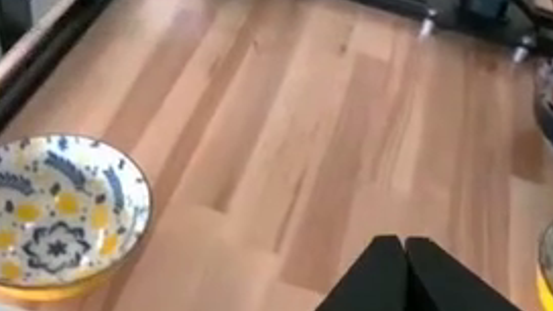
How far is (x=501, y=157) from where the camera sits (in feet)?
1.938

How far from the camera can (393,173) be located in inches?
21.98

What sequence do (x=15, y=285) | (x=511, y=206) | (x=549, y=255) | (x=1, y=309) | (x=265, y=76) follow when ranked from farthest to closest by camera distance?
(x=265, y=76) → (x=511, y=206) → (x=549, y=255) → (x=15, y=285) → (x=1, y=309)

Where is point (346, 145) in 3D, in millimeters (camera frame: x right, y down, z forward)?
(63, -9, 575)

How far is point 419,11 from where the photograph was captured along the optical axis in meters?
0.720

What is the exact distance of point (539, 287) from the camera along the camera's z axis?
1.492 feet

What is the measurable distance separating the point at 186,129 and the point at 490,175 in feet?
0.883

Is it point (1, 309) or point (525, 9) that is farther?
point (525, 9)

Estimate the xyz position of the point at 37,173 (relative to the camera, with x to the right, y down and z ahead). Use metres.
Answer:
(-0.159, 0.013, 0.465)

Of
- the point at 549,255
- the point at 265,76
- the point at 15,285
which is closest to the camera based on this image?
the point at 15,285

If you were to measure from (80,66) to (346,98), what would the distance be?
238 millimetres

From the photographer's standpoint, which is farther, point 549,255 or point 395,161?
point 395,161

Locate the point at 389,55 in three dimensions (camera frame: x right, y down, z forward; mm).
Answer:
(118, -103, 674)

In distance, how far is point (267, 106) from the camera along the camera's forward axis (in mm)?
594

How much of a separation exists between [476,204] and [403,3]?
276 millimetres

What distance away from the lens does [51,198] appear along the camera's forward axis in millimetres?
471

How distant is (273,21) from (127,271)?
327 mm

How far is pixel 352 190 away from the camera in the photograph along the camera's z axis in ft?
1.770

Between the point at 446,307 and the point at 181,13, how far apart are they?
0.626m

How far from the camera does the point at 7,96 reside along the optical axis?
54.4 cm

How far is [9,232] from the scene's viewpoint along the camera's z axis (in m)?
0.452

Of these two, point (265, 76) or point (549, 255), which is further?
point (265, 76)

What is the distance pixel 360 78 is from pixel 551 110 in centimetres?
18.3
